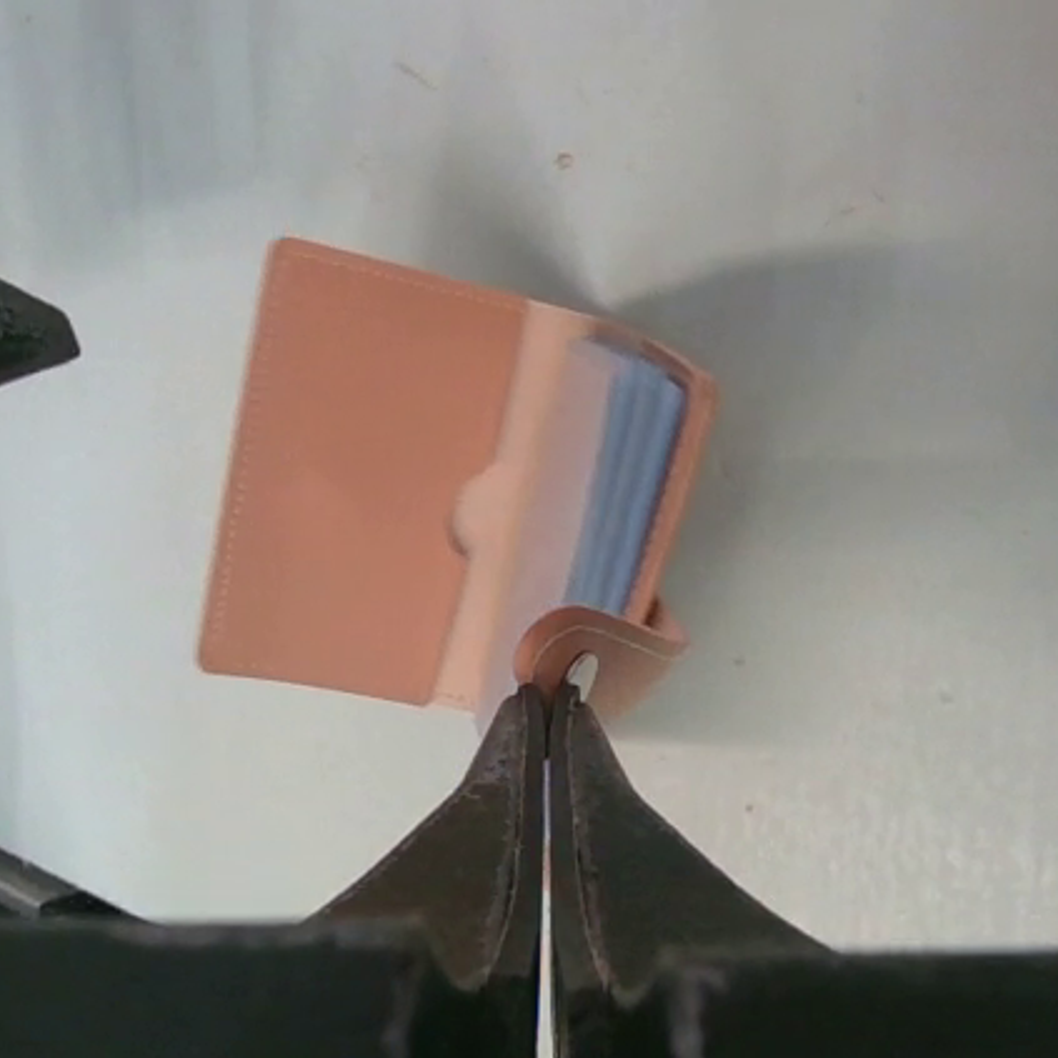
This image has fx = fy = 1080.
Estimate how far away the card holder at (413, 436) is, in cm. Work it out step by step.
Real size ≈ 10.3 cm
Opposite edges: (431, 704), (500, 292)
Apparent size = √((500 − 431)² + (704 − 292)²) = 418 px
Depth = focal length × real size ÷ apparent size = 1080 × 10.3 ÷ 418 = 26.6 cm
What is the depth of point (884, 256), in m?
0.213
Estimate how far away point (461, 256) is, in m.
0.279
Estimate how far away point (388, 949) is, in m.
0.034
